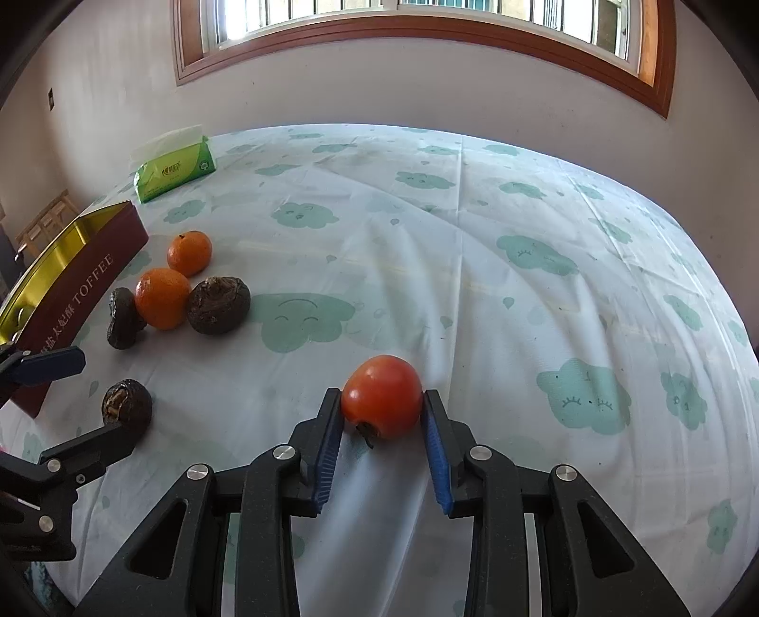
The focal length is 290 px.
If the red-orange tomato near column 383, row 393 and the green tissue pack were towed in a line straight toward the camera, would the green tissue pack be in front?
1: no 2: yes
1
Which way must the camera pan, left or right, for the green tissue pack to leave the frame without ever passing the middle?
1: left 2: right
2
Turn the picture a full 360 degrees. Is the red-orange tomato near column 383, row 393 now to the left or right of the green tissue pack?
1: left 2: right
2
